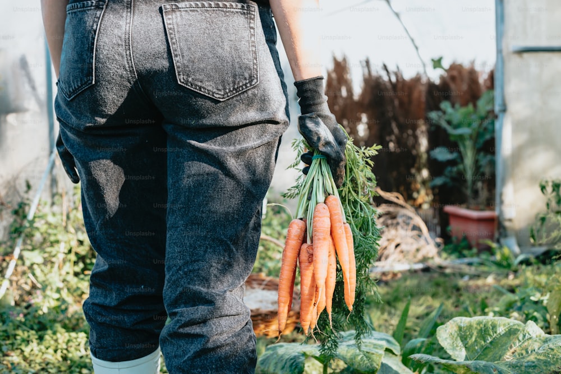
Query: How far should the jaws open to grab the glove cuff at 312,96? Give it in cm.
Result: about 6.0cm
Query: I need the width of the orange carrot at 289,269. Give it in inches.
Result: about 1.1in
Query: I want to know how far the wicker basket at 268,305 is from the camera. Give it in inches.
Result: about 82.3in
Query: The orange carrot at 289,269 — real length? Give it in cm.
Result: about 20.7cm
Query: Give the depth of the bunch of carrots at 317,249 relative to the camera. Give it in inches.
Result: about 52.3in
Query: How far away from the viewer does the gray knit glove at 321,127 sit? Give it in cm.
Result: about 127.5cm
